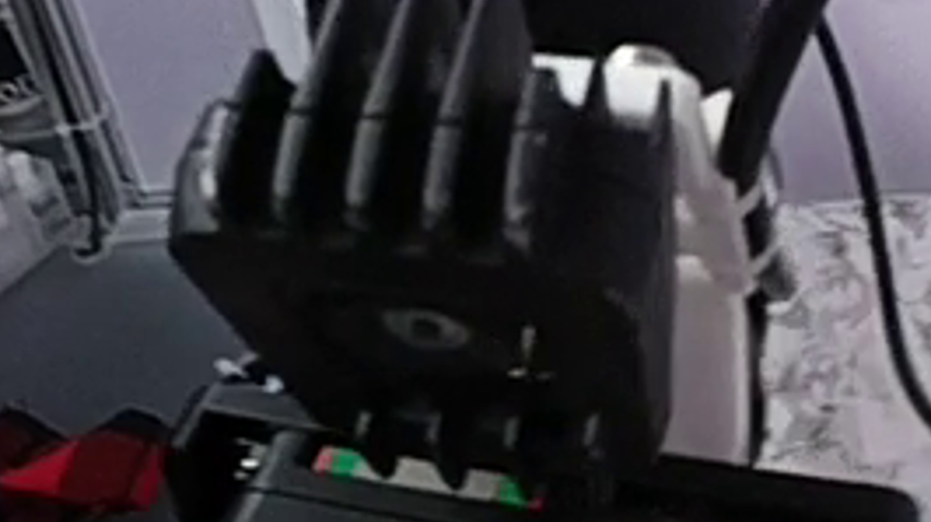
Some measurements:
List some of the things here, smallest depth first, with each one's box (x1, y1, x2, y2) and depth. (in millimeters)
1. small white bottle: [4, 154, 52, 256], 810 mm
2. small white bottle: [10, 154, 74, 238], 820 mm

